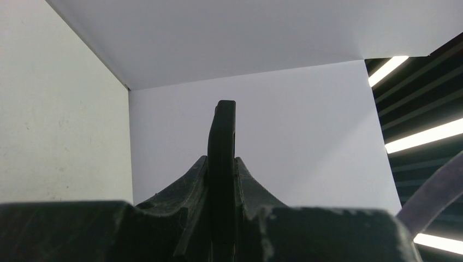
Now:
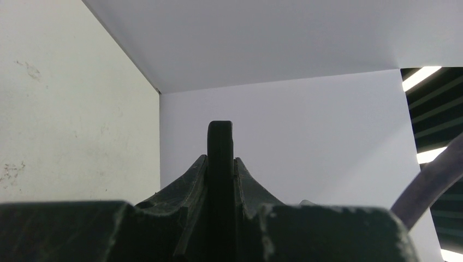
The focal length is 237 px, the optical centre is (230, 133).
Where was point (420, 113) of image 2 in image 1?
[387, 105]
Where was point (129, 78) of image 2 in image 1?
[93, 72]
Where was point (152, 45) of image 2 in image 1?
[117, 37]
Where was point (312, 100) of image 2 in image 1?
[283, 92]
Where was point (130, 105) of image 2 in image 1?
[94, 100]
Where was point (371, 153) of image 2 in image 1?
[341, 142]
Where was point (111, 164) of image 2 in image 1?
[74, 161]
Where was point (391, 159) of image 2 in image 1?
[360, 146]
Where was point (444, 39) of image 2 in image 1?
[400, 31]
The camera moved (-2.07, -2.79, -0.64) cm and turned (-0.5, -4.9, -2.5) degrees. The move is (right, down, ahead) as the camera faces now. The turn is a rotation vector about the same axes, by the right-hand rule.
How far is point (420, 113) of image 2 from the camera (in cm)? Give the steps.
In image 1: (387, 105)
Lens distortion: small
Without the rotation = (387, 105) rotated by (0.5, 4.9, 2.5) degrees = (419, 109)
Shift in y = 109 - 113 = -4 px, too small to triangulate
Depth ≈ 206.4 cm
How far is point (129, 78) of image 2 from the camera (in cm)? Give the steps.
In image 1: (93, 72)
Lens distortion: small
Without the rotation = (93, 72) rotated by (0.5, 4.9, 2.5) degrees = (121, 67)
Shift in y = 67 - 78 = -11 px
Pixels from centre = 67 - 133 = -66 px
Depth = (focal length * move down - pixels from centre * move ahead) / shift = (237 * (-2.79) - (-66) * (-0.64)) / (-11) = (-661.23 - 42.24) / (-11) = -703.47 / (-11) = 64.0 cm
